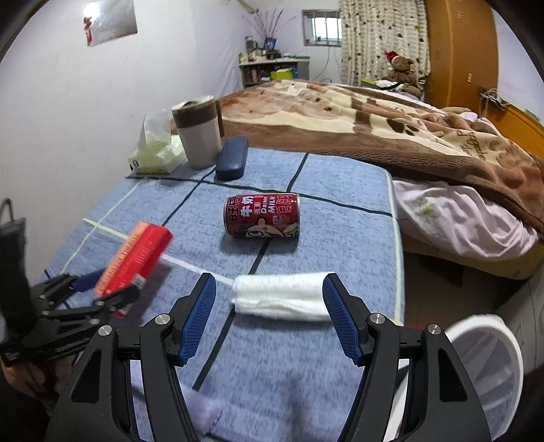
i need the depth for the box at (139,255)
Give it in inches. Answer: 7.5 inches
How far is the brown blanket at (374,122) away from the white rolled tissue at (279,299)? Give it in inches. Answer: 30.7 inches
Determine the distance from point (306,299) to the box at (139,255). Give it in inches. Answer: 6.9 inches
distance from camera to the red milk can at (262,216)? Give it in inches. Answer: 9.0 inches
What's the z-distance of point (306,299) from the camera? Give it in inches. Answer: 7.1 inches
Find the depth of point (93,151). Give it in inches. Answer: 34.9 inches
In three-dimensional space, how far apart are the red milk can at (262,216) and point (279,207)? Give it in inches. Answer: 0.8 inches
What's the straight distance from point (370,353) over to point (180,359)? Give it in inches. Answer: 2.8 inches
